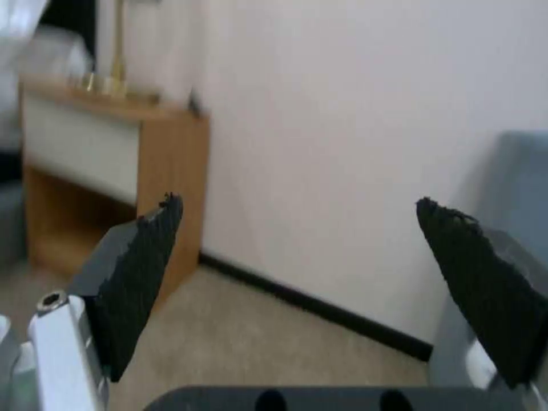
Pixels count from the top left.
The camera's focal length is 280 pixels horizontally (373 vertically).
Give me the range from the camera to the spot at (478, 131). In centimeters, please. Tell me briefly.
Looks like 75.9 cm.
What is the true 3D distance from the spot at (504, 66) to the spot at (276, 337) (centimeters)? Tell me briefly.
~83.4 cm
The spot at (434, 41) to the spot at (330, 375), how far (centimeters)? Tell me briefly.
roughly 74.2 cm
